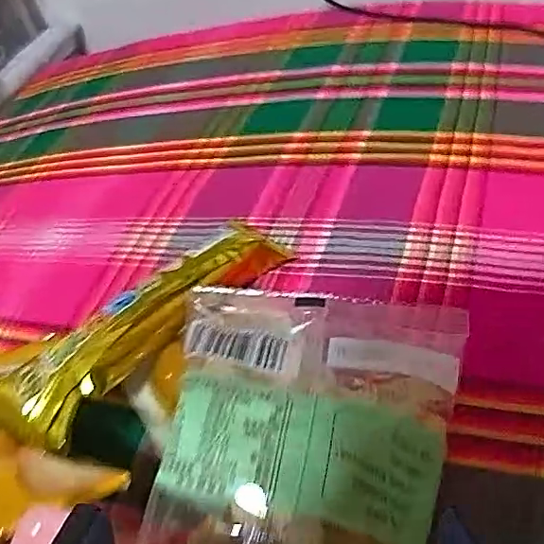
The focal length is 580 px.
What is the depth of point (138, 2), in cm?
60.3
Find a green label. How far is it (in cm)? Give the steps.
Location: (350, 462)
Opposite edges: (174, 430), (437, 487)
Size in the image = √((437 - 174)² + (487 - 430)²) = 269 px
Physical size ≈ 7.2 cm
Depth = focal length · physical size / size in the image = 580 · 7.2 / 269 = 15.5 cm
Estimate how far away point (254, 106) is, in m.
0.33
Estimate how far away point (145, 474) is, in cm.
19.6
